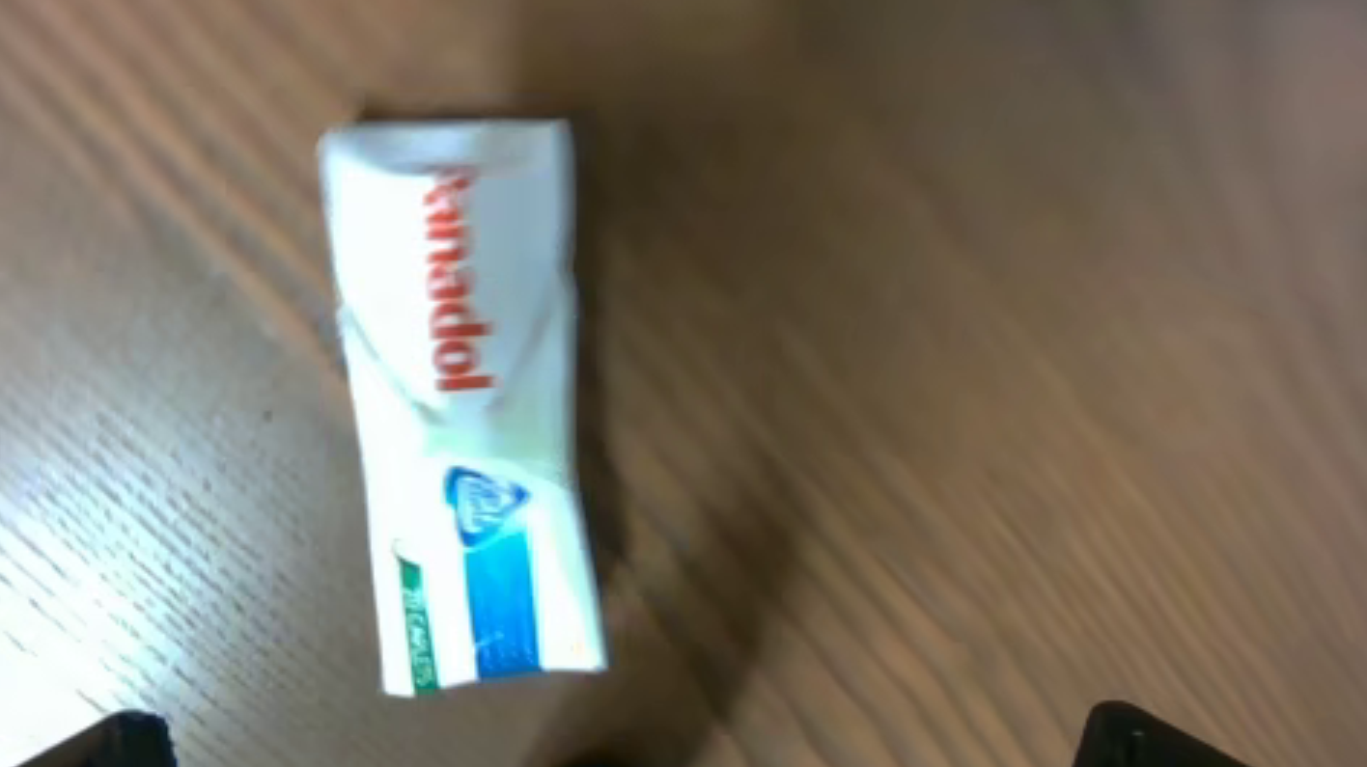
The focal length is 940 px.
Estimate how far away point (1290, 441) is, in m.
0.277
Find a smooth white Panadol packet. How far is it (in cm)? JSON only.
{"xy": [444, 189], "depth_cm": 19.4}
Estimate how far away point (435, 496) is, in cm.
19.9
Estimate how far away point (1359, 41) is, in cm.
25.9
